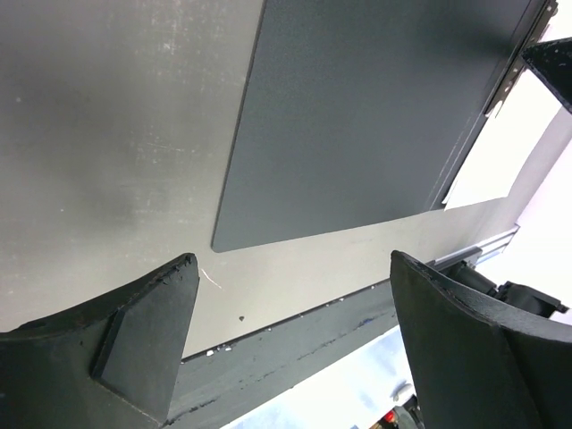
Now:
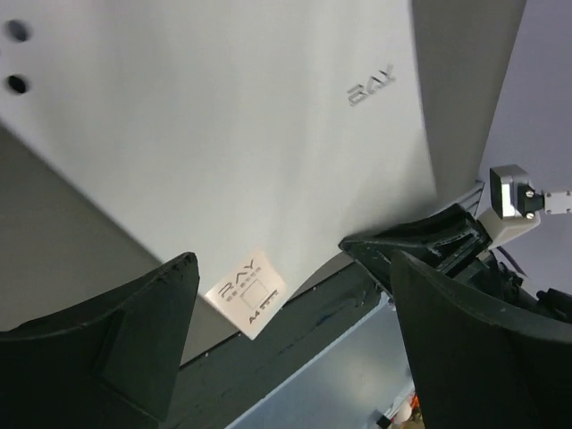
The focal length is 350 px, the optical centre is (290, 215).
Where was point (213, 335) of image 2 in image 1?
[285, 309]
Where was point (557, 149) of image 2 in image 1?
out of view
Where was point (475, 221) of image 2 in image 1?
moved
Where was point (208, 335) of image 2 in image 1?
[282, 308]
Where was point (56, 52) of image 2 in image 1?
out of view
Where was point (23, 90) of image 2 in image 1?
out of view
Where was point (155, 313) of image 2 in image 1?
on the gripper
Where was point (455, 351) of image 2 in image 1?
on the gripper
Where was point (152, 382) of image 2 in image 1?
on the gripper
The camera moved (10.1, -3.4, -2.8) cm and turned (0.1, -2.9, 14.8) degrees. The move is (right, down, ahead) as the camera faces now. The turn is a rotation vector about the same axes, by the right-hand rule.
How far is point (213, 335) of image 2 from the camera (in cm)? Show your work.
In image 1: (285, 309)
Lens distortion: small
Corrected for the turn = (285, 309) rotated by (-0.1, 2.9, -14.8) degrees = (327, 306)
Shift in x = 327 - 213 = 114 px
Pixels from centre = 327 - 290 = 37 px
Depth = (focal length * move right - pixels from centre * move ahead) / shift = (350 * 10.1 - 37 * (-2.8)) / 114 = (3535 - (-103.6)) / 114 = 3638.6 / 114 = 31.9 cm
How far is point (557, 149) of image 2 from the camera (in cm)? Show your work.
In image 1: out of view, so can't triangulate
Depth ~ 63.2 cm
